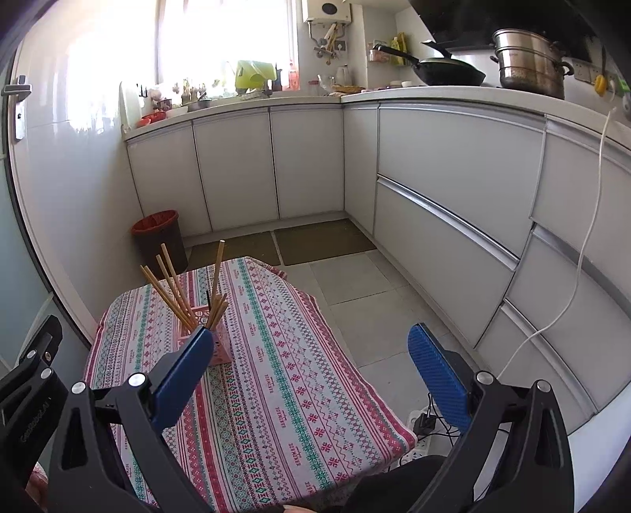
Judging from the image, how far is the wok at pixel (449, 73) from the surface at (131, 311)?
Best guess: 135.8 centimeters.
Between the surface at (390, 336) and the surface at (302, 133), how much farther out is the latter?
Something like 38.3 centimeters.
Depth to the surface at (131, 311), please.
Its depth is about 54.7 centimeters.
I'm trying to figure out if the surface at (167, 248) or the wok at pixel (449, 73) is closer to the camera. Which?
I'd say the wok at pixel (449, 73).
